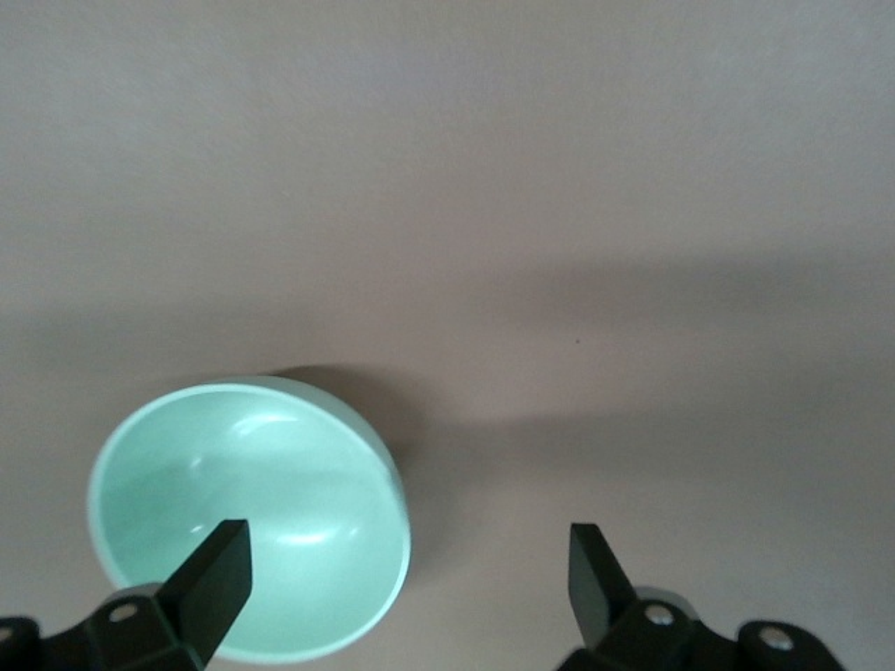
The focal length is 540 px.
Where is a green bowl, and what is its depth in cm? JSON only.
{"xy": [271, 453], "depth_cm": 27.2}
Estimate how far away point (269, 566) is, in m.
0.274
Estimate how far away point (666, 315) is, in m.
0.252
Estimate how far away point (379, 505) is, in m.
0.267
